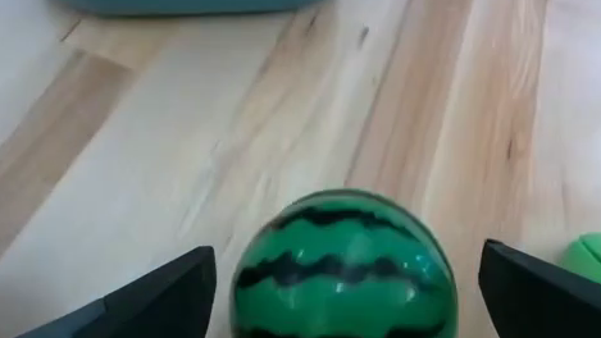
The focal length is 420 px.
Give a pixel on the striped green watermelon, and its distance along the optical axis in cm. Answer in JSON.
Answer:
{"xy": [345, 295], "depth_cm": 8.7}

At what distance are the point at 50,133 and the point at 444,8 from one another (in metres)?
0.206

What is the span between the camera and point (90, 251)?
142 millimetres

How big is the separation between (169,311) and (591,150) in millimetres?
209

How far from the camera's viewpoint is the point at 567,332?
0.072m

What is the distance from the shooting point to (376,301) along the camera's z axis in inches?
3.42

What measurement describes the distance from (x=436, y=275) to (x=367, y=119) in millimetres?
104

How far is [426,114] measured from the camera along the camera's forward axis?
195 mm

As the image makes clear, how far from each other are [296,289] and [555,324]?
0.051 metres

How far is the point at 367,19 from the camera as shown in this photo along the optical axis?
0.221 metres

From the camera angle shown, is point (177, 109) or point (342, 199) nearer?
point (342, 199)

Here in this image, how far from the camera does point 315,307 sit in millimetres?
87

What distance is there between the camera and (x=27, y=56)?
17.8cm

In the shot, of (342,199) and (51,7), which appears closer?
(342,199)

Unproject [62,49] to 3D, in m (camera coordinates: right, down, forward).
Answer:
(-0.103, -0.052, 0.183)

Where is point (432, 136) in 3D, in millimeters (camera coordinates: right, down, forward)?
(60, -15, 189)

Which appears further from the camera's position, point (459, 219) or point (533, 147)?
point (533, 147)

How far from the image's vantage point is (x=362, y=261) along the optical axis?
0.296 ft
